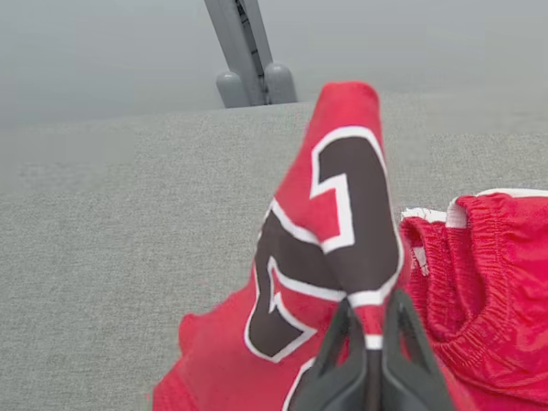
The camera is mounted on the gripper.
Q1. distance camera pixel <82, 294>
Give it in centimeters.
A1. 32.2 centimeters

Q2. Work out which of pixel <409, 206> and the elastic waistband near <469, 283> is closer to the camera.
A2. the elastic waistband near <469, 283>

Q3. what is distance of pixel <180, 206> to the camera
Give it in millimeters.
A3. 355 millimeters

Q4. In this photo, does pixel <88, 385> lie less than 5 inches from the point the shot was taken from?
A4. no

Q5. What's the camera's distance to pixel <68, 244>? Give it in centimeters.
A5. 35.9 centimeters

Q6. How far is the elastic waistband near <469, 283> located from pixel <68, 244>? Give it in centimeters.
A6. 28.3 centimeters

